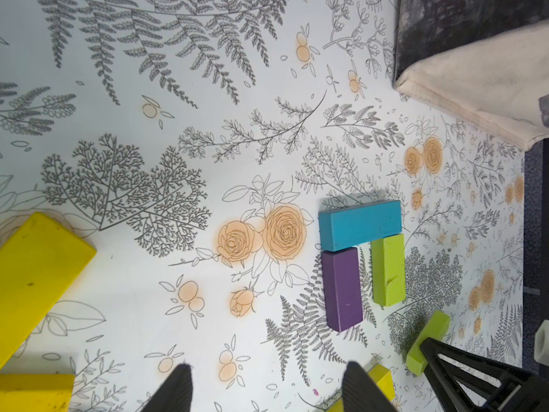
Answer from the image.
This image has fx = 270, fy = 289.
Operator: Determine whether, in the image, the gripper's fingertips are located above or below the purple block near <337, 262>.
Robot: below
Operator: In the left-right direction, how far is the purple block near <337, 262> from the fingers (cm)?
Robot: 5.9 centimetres to the right
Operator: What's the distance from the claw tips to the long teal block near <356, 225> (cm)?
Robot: 15.6 centimetres
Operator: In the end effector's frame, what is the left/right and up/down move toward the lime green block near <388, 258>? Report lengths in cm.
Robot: 11.4 centimetres to the right / 4.9 centimetres down
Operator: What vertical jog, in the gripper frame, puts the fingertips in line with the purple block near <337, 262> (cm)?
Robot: 3.3 centimetres down
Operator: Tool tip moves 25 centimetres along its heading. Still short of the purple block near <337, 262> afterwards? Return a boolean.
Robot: false
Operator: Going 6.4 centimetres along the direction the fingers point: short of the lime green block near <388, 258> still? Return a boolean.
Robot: true
